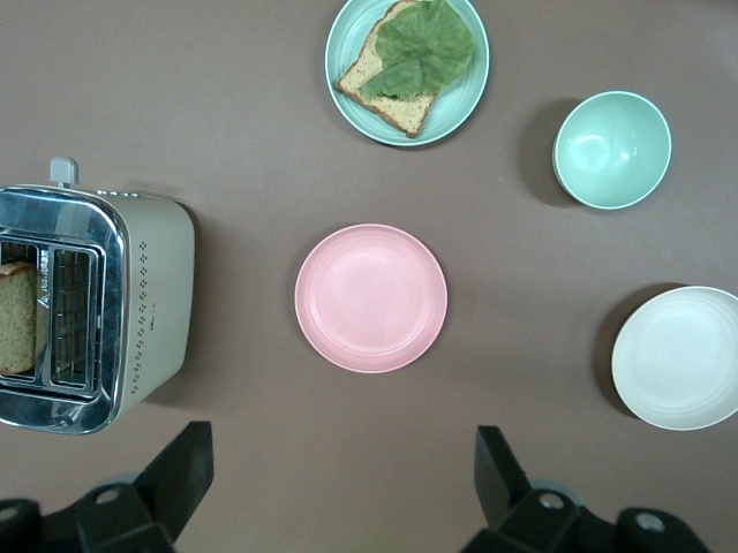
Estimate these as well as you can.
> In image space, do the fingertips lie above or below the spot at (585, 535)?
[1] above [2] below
1
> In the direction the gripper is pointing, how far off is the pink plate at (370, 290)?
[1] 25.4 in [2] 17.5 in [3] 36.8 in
2
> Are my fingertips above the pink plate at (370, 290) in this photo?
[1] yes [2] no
2
